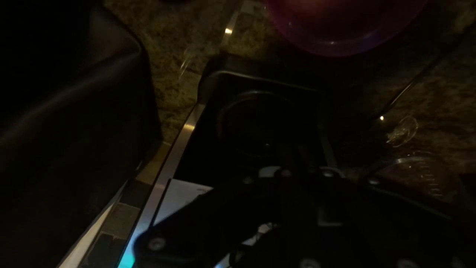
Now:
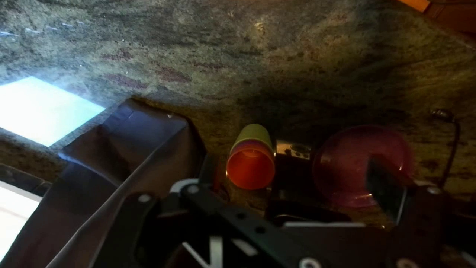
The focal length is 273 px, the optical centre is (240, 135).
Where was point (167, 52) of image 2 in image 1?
out of view
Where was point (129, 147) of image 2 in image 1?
out of view
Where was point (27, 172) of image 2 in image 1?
out of view
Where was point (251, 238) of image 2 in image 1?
on the gripper
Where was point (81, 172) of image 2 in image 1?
out of view
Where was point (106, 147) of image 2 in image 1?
out of view
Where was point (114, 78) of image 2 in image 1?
out of view
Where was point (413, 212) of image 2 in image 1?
on the gripper
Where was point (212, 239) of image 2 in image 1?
on the gripper
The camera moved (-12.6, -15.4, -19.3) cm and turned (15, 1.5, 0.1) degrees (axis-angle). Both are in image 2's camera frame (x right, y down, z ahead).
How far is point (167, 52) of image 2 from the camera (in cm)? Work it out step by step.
Same point in image 1: out of view, so can't triangulate
Estimated depth: about 48.7 cm
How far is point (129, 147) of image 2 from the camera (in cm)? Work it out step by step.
Same point in image 1: out of view, so can't triangulate
Estimated depth: about 54.8 cm
